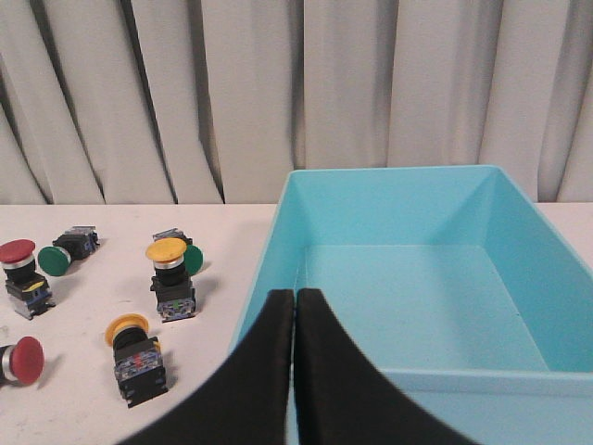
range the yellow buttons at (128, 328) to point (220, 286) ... 0.129 m.
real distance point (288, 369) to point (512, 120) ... 0.595 m.
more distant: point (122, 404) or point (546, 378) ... Point (122, 404).
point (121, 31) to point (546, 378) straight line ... 0.606 m.
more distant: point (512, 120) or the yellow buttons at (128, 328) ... Point (512, 120).
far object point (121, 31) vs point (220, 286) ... Point (121, 31).
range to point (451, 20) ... 0.534 m.
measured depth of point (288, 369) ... 0.082 m.
